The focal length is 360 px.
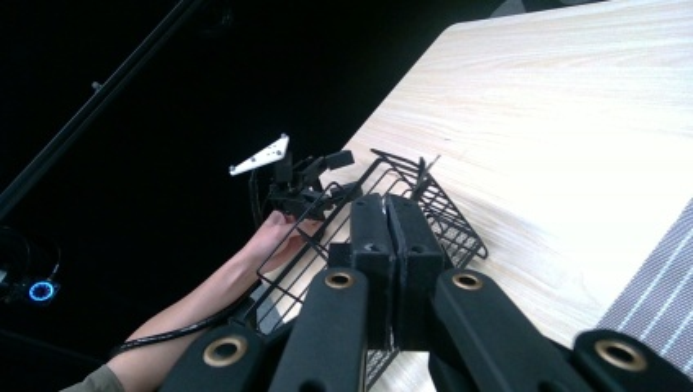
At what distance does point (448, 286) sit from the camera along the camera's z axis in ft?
0.223

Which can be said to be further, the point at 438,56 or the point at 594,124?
the point at 438,56

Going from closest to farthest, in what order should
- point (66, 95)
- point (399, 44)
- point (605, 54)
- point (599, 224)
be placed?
point (599, 224) < point (605, 54) < point (66, 95) < point (399, 44)

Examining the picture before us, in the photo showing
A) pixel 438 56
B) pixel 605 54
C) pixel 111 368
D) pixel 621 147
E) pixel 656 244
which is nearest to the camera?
pixel 656 244

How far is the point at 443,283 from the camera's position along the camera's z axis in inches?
2.74

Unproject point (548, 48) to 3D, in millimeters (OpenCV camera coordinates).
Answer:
(276, -202, 482)

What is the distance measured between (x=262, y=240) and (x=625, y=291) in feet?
1.314

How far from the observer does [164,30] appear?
2.975 ft

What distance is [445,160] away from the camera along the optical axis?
481 millimetres

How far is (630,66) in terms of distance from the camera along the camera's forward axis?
14.97 inches

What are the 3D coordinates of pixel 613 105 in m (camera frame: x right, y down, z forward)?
(0.277, -0.094, 0.364)

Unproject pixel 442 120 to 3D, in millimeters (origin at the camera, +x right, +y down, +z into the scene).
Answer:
(145, -115, 537)

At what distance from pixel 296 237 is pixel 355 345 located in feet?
1.544

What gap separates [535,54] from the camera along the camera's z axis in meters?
0.490

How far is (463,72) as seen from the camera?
1.899 feet

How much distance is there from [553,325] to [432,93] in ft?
1.387

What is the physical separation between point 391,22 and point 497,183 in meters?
1.075

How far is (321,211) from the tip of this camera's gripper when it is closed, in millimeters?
339

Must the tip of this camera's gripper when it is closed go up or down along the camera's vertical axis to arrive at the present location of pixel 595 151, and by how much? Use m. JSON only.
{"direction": "up", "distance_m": 0.051}

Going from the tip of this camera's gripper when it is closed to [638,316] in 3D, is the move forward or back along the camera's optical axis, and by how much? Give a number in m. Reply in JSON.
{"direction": "forward", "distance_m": 0.139}

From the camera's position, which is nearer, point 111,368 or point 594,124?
point 594,124

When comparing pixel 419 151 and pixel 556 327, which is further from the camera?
pixel 419 151

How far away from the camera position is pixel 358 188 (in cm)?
44.3

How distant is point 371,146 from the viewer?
0.624 metres

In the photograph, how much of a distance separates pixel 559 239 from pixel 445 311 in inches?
12.11

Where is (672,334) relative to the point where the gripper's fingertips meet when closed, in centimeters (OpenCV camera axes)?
(20.8, 8.5, 12.3)

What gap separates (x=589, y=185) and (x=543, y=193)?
1.55 inches
